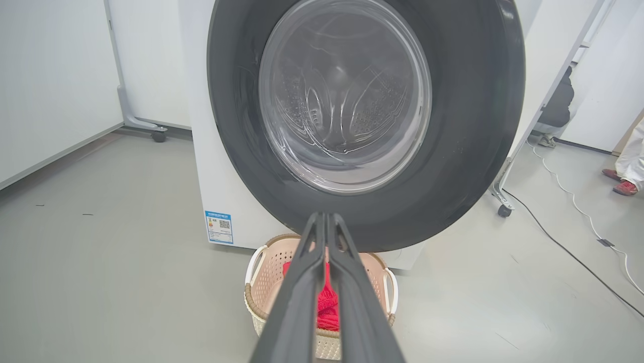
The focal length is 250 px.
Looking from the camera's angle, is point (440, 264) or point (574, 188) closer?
point (440, 264)

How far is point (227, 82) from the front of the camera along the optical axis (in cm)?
42.3

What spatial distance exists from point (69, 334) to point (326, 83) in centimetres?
66.0

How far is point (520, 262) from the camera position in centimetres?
81.0

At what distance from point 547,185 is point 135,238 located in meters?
1.997

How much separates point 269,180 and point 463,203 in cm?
33.8

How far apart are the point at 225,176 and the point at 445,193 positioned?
43.8 centimetres

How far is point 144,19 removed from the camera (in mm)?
838

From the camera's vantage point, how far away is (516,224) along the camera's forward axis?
101.5 cm

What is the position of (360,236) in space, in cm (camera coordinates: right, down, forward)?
(6.3, 10.0, 40.0)

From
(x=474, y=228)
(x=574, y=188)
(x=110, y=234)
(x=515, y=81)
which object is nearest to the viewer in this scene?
(x=515, y=81)

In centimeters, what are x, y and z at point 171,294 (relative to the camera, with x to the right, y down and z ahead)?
(-32.1, 25.6, 51.7)

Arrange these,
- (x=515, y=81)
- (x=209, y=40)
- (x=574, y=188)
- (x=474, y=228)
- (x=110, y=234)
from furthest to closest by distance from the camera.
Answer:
(x=574, y=188) → (x=474, y=228) → (x=110, y=234) → (x=209, y=40) → (x=515, y=81)

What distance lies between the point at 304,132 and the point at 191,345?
0.460 meters

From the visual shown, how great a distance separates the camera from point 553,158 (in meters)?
1.971

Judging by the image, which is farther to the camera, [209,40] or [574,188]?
[574,188]

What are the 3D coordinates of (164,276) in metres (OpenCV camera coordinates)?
(-0.356, 0.230, 0.549)

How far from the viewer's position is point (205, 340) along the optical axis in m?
0.455

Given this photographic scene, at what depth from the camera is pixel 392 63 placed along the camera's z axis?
1.420 feet

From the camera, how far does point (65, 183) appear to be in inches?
28.97

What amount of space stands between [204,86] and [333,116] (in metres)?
0.251

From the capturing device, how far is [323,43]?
437 millimetres

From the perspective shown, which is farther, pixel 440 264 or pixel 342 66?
pixel 440 264
